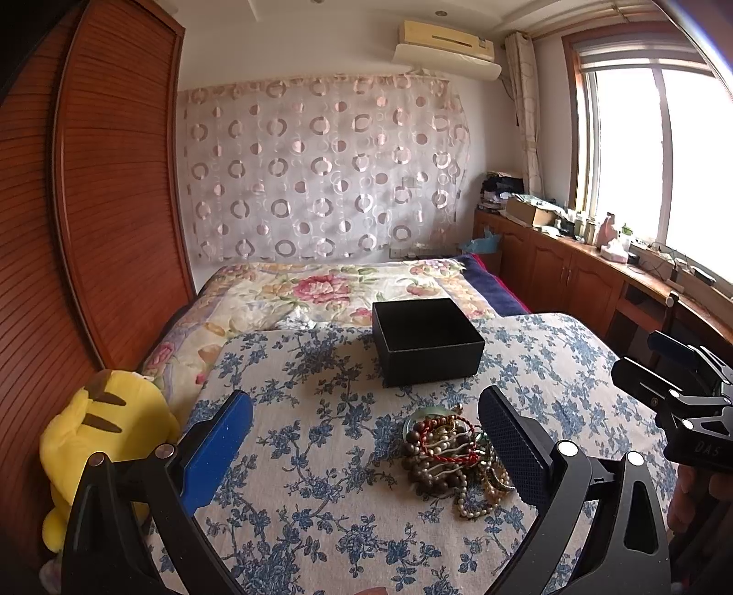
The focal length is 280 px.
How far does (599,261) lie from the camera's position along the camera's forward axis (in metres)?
1.043

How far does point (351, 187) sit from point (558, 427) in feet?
6.742

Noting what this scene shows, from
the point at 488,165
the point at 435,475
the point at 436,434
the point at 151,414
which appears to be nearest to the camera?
the point at 435,475

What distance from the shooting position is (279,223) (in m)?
2.010

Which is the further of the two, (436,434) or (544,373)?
(544,373)

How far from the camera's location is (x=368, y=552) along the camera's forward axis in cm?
16.5

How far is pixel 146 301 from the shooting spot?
82.5cm

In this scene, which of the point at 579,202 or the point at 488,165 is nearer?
the point at 579,202

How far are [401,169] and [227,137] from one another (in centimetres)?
136.2

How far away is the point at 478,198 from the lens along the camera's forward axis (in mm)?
2155

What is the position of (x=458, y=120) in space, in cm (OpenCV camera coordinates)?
(74.6, -154.2, 180.6)

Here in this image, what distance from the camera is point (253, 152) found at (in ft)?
5.642

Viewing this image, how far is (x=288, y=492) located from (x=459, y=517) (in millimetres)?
156

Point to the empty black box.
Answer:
(425, 341)

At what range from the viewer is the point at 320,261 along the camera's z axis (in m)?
2.205

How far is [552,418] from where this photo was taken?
27.4cm

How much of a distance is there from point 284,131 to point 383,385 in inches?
80.24

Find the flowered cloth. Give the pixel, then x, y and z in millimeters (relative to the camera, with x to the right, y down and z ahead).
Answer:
(320, 457), at (-46, 146, 252)

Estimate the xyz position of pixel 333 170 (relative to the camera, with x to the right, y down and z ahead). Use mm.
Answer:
(-241, -1045, 1896)
